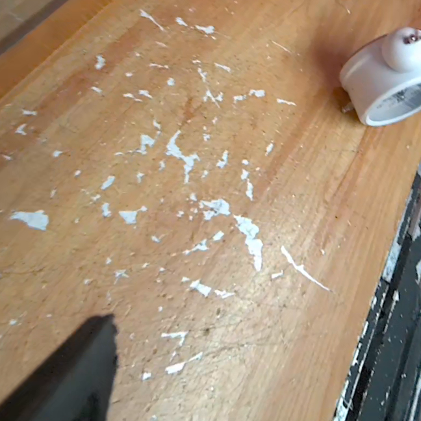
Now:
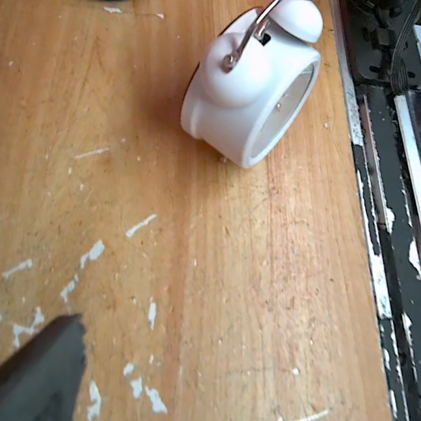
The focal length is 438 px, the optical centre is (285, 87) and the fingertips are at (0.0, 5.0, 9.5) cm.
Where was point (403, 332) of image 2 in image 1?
[391, 300]
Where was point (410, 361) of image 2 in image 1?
[386, 319]
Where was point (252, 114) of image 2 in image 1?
[394, 81]
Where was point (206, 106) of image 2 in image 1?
[372, 60]
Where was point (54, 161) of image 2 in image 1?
[262, 34]
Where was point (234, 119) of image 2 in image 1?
[383, 77]
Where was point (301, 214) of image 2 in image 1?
[368, 178]
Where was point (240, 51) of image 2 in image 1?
[417, 38]
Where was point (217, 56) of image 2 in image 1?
[403, 33]
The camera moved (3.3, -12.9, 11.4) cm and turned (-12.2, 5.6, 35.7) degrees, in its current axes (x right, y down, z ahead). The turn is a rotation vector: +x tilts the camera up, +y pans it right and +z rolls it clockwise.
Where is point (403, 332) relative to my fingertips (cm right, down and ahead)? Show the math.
Same point in image 1: (391, 300)
Lens distortion: small
Without the rotation = (391, 300) rotated by (12.2, -5.6, -35.7) degrees = (412, 117)
Disparity in y = 117 - 332 = -215 px
Pixels from centre = 117 - 87 = 30 px
Depth = (focal length * move down - pixels from centre * move ahead) / disparity = (438 * (-12.9) - 30 * 11.4) / (-215) = (-5650.2 - 342) / (-215) = -5992.2 / (-215) = 27.9 cm
Right of the camera ≈ 7.5 cm
Down from the camera ≈ 14.7 cm
Offset = (right, down, depth) - fingertips = (7.5, 14.7, 27.9) - (0.0, 5.0, 9.5) = (7.5, 9.7, 18.4) cm
Would closing now pinch that exact spot? no
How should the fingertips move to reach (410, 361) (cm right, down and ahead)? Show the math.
Same point in image 1: (386, 319)
Lens distortion: small
Without the rotation = (386, 319) rotated by (12.2, -5.6, -35.7) degrees = (417, 133)
Disparity in y = 133 - 361 = -228 px
Pixels from centre = 133 - 87 = 46 px
Depth = (focal length * move down - pixels from centre * move ahead) / disparity = (438 * (-12.9) - 46 * 11.4) / (-228) = (-5650.2 - 524.4) / (-228) = -6174.6 / (-228) = 27.1 cm
Right of the camera ≈ 7.8 cm
Down from the camera ≈ 15.9 cm
Offset = (right, down, depth) - fingertips = (7.8, 15.9, 27.1) - (0.0, 5.0, 9.5) = (7.8, 10.9, 17.6) cm
Would closing now pinch that exact spot? no
